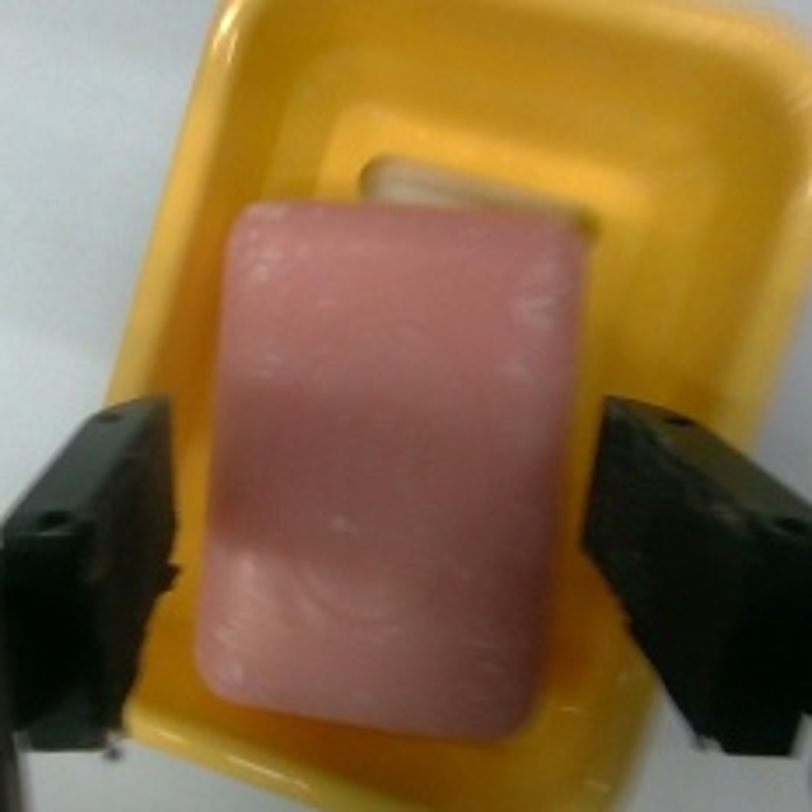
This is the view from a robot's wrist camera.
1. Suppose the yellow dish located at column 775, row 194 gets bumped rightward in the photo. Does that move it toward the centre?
no
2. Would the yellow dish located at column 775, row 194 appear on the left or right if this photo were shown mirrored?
left
